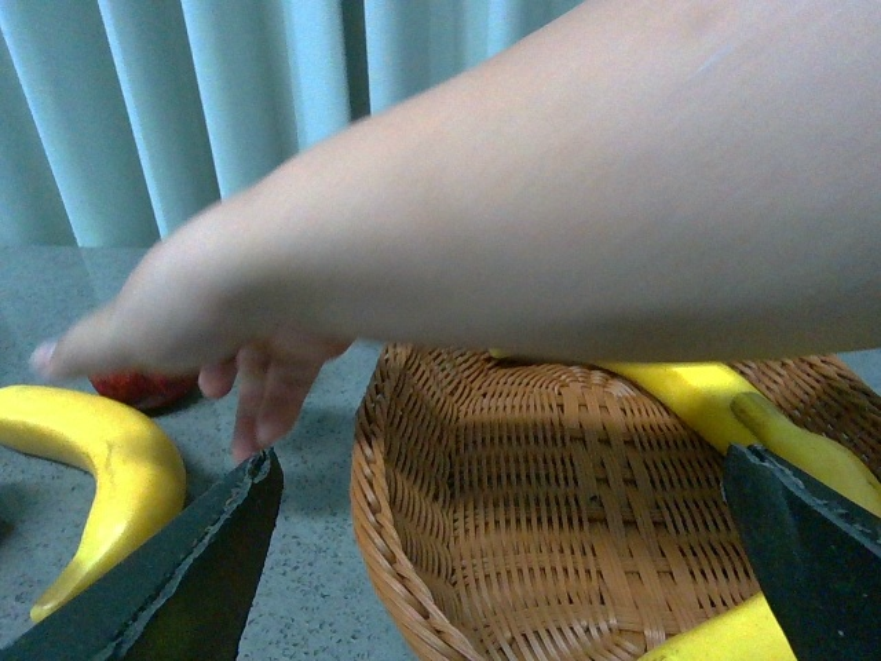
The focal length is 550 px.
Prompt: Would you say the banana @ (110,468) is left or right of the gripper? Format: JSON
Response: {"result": "left"}

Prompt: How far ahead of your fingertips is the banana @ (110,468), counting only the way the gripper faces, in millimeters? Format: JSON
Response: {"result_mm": 126}

